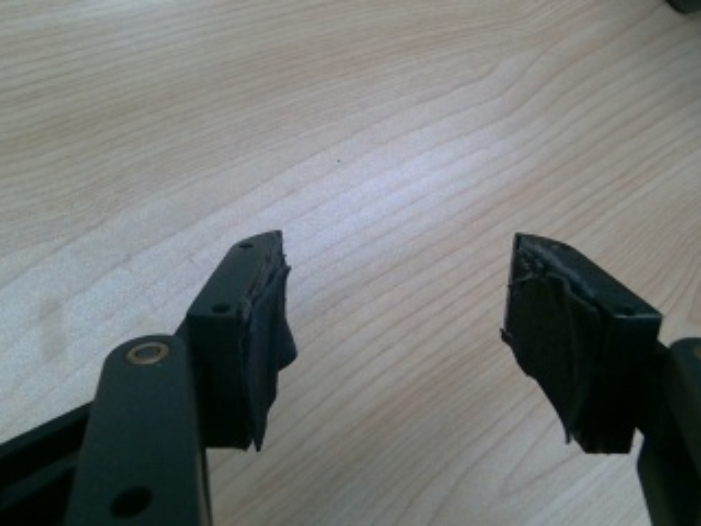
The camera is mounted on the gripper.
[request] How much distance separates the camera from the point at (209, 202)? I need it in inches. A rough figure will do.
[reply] Roughly 6 inches.
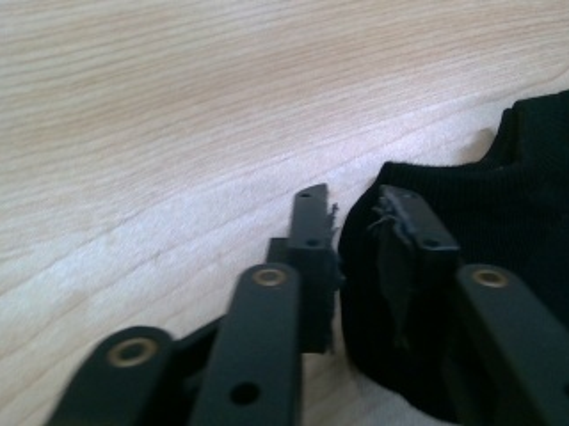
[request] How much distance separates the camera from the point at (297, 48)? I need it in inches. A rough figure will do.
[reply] Roughly 5 inches.
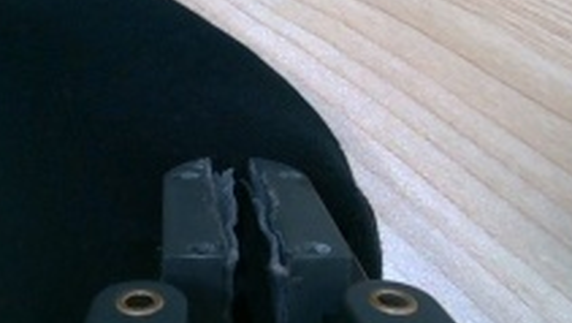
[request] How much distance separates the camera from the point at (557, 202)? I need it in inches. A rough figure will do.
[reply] Roughly 5 inches.
